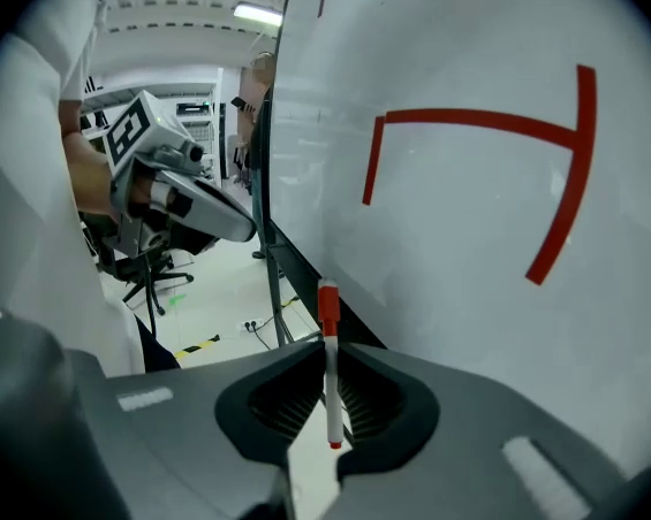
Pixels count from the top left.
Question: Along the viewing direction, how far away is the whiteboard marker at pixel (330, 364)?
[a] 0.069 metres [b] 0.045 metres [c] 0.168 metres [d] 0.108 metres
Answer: d

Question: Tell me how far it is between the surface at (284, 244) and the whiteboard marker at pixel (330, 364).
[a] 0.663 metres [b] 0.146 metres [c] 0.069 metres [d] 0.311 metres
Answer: d

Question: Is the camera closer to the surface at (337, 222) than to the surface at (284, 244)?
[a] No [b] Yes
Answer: b

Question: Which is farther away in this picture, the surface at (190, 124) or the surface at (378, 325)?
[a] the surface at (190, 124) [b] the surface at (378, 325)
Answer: a

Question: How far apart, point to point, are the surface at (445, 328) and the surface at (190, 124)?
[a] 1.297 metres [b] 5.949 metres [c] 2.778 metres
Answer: c

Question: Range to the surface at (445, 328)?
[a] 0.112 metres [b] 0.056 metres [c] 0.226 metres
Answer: a

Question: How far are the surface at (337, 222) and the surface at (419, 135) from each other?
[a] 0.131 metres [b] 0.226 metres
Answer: a

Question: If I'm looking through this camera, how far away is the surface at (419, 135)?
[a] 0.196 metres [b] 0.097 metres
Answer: b

